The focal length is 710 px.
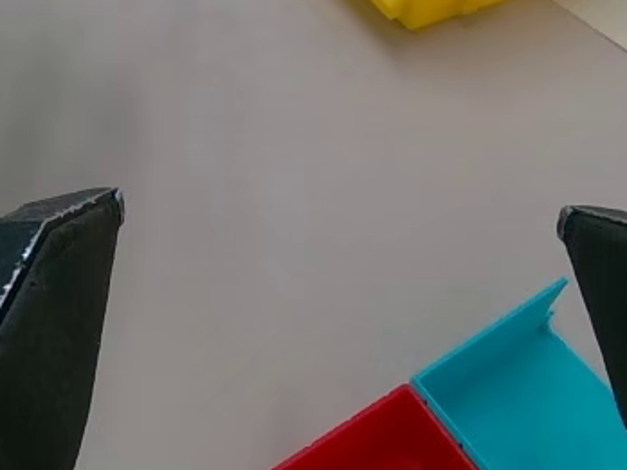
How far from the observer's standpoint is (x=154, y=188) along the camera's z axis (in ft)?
0.966

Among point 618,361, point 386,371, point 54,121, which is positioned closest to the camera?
point 618,361

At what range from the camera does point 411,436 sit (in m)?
0.218

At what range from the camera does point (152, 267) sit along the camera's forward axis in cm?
27.1

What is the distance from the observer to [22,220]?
0.075 metres

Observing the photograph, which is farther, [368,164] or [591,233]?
[368,164]

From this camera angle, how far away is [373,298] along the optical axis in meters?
0.267

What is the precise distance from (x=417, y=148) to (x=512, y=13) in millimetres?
123

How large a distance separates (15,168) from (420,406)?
19.7 cm

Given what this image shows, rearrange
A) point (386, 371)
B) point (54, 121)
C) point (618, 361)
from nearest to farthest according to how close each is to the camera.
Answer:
point (618, 361)
point (386, 371)
point (54, 121)

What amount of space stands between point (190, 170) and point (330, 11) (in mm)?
131

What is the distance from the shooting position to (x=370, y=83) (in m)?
0.338

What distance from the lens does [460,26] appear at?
0.369 m

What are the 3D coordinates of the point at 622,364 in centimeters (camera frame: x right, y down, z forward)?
(3.8, 1.6, 8.9)

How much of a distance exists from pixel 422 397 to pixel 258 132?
0.496ft

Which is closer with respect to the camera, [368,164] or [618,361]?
[618,361]

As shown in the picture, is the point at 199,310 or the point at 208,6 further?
the point at 208,6

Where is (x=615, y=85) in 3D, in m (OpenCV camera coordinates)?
(0.148, -0.074, 0.346)

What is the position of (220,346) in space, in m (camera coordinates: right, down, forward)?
(-0.032, 0.038, 0.252)

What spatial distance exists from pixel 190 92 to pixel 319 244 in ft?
0.343

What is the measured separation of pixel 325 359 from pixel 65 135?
0.509 ft

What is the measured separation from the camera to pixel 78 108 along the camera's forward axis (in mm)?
320

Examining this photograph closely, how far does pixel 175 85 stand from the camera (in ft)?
1.089
